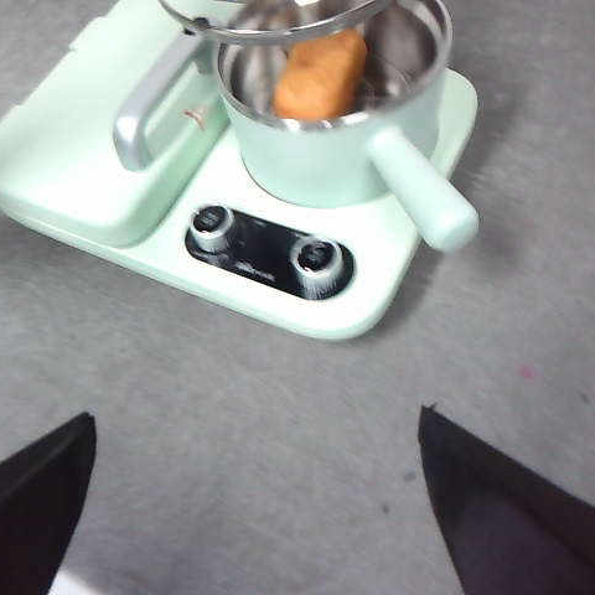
If the image were rotated 180 degrees in its own plane, which side of the orange-brown potato seen at (316, 87) would the handle seen at (443, 216) be on, right or left? left
If the photo were cut along a vertical line running between the handle seen at (443, 216) and the orange-brown potato seen at (316, 87), which piece would hold the orange-brown potato seen at (316, 87), the left or right one? left
